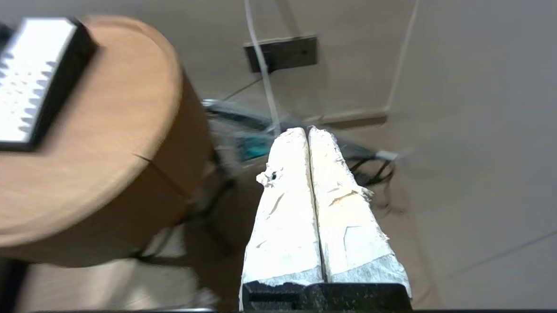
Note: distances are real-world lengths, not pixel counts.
- How far are the point at (171, 178) and the point at (132, 117) from each other? Use a full sentence.
- The point at (171, 178) and the point at (132, 117) are 9.9cm apart.
- What's the depth of the point at (109, 217) in this frame? Use a full sentence.
- The point at (109, 217) appears at a camera distance of 37.6cm.
- From this vantage point, how far off is the point at (171, 178)? Use a full sentence.
- The distance between the lens and the point at (171, 178) is 44.1cm.
- Q: distance between the point at (40, 114) and the point at (125, 156)? Use a full sentence.
- Going straight from the point at (40, 114) to the point at (125, 156) covers 14.5cm.
